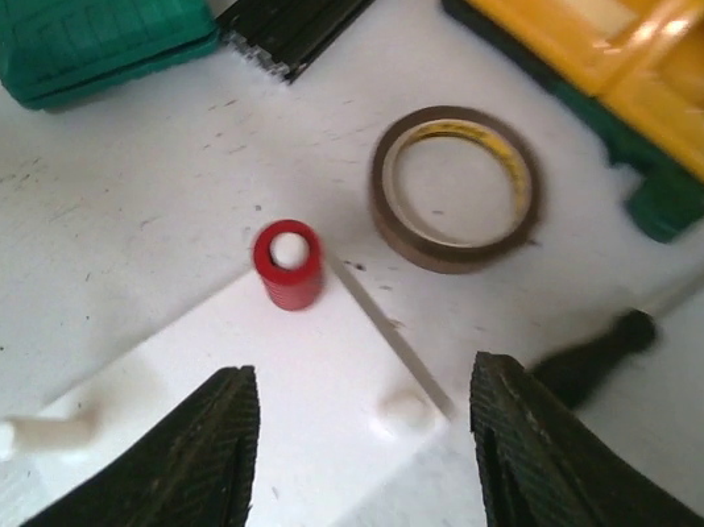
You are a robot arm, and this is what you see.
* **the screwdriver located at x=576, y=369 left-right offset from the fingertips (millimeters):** 104 to the right
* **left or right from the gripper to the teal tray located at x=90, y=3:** left
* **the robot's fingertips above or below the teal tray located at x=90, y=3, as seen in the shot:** below
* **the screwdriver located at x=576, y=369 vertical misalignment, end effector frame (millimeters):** 105 down
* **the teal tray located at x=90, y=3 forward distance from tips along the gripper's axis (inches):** 9.1
